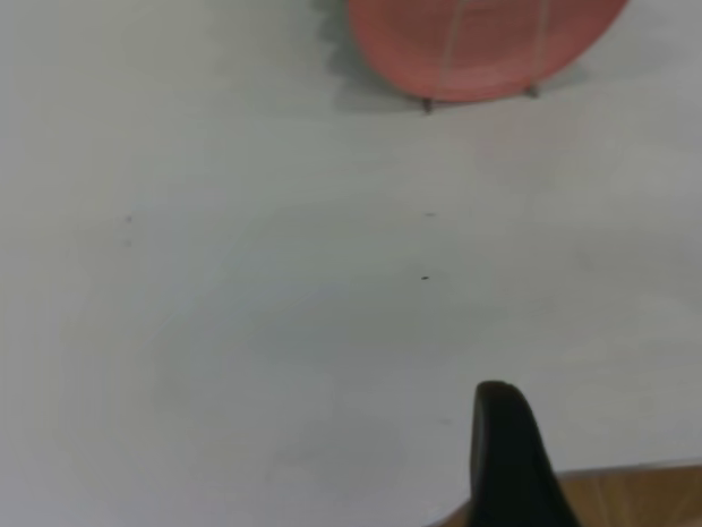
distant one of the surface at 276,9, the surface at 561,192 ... The surface at 276,9
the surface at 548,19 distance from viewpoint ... 21in
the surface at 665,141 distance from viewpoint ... 21in
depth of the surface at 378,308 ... 18in
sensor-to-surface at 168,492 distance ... 16in
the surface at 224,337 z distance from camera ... 18in
